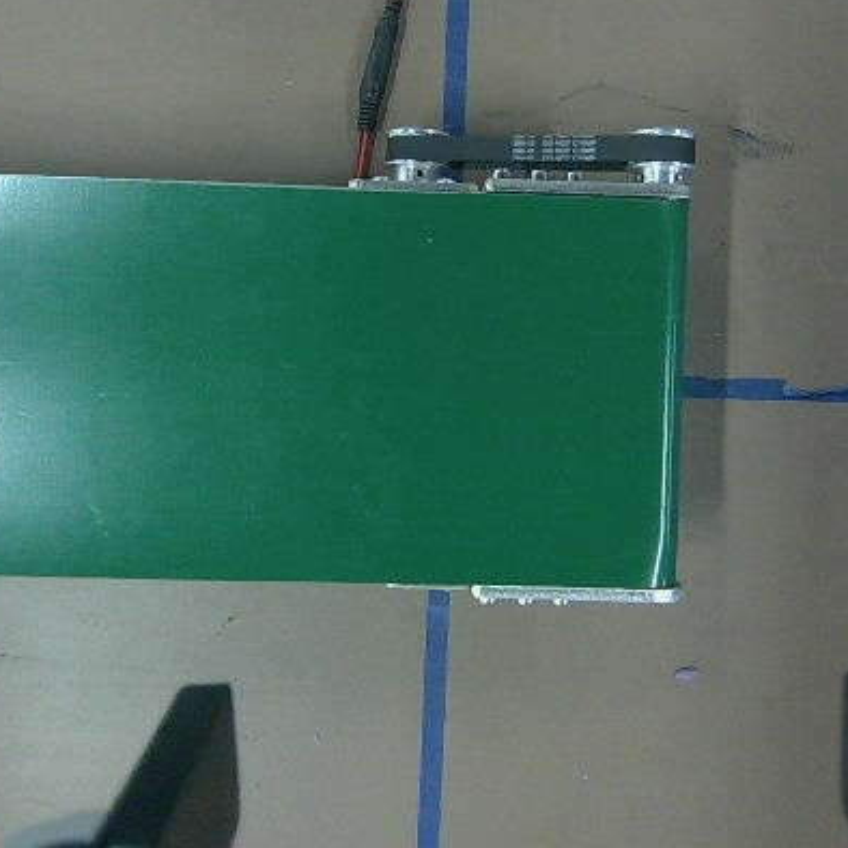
in-hand camera vertical offset from the gripper axis to the belt at [216, 377] ... Up by 2.1 centimetres
the belt at [216, 377] ahead of fingertips along the gripper's axis ... 22.0 centimetres
